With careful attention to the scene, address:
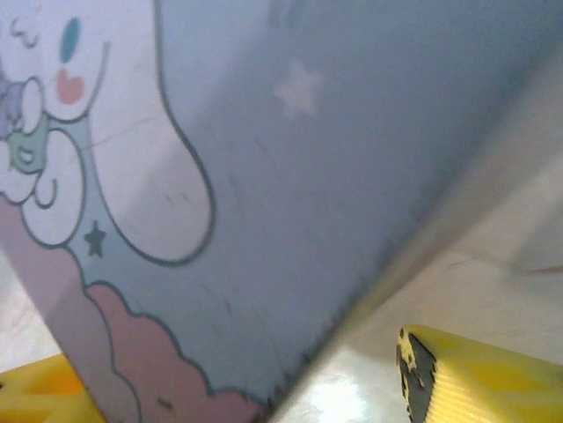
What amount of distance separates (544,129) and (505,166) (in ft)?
0.040

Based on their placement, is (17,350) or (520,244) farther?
(17,350)

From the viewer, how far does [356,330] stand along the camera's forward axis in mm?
110

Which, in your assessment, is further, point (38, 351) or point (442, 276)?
point (38, 351)

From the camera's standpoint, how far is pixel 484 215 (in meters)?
0.094

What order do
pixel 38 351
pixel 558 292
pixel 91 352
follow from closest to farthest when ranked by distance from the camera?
pixel 91 352, pixel 558 292, pixel 38 351

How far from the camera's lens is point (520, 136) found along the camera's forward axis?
0.090m

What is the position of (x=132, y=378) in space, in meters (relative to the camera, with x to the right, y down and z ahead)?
(-0.026, 0.030, 0.061)

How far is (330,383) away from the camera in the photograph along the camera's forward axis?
113mm

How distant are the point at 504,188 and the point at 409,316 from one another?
44mm

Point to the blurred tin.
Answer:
(264, 176)

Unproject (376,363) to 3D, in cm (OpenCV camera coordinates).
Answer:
(3.1, 4.7, 10.6)

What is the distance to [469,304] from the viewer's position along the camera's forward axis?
0.311 feet

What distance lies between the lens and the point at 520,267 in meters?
0.089

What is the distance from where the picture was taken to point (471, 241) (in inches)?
3.73

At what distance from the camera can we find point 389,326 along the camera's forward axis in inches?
4.13
